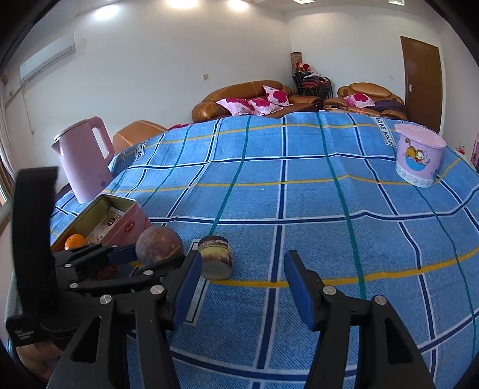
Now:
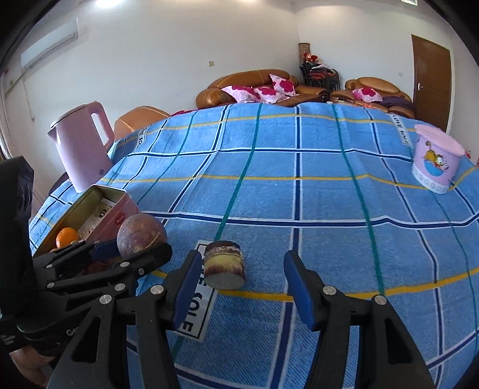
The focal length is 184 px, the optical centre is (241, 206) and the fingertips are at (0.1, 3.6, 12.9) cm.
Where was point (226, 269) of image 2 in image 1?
[215, 257]
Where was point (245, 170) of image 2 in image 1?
[235, 178]
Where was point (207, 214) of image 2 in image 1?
[201, 217]
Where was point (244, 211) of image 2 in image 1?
[233, 213]
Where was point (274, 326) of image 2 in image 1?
[259, 310]
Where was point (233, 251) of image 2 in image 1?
[222, 244]
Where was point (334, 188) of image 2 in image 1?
[316, 189]
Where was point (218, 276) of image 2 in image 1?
[209, 267]
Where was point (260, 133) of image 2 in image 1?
[250, 144]
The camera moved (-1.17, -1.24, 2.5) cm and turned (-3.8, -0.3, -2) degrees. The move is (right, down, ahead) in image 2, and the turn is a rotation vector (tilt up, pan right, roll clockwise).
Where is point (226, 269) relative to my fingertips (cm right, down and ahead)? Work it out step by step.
Match in image 1: (215, 257)
Lens distortion: small
Corrected for the turn = (215, 257) rotated by (3.8, 0.3, 2) degrees = (215, 243)
Disparity in y = 243 - 269 = -26 px
Pixels from centre = 243 - 206 = 37 px
Depth = (focal length × move down - pixels from centre × move ahead) / disparity = (184 × (-1.24) - 37 × 2.5) / (-26) = (-228.16 - 92.5) / (-26) = -320.66 / (-26) = 12.3 cm
Right of the camera ≈ -1.1 cm
Down from the camera ≈ 4.4 cm
From the fingertips = (right, down, depth) - fingertips = (-1.1, 4.4, 12.3) - (0.1, 3.6, 12.9) = (-1.2, 0.8, -0.6) cm
Between the fingers? yes
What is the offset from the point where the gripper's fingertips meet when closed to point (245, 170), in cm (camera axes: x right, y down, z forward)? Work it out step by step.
Match in image 1: (235, 178)
Lens distortion: small
Corrected for the turn = (235, 178) rotated by (3.8, 0.3, 2) degrees = (237, 165)
Disparity in x = 237 - 245 = -8 px, too small to triangulate
Depth ≈ 27.0 cm
Right of the camera = (x - centre x) × depth / focal length = (245 - 241) × 27.0 / 184 = 0.6 cm
Down from the camera = (y - centre y) × depth / focal length = (170 - 206) × 27.0 / 184 = -5.3 cm
From the fingertips = (right, down, depth) - fingertips = (0.6, -5.3, 27.0) - (0.1, 3.6, 12.9) = (0.5, -8.9, 14.1) cm
Between the fingers? no
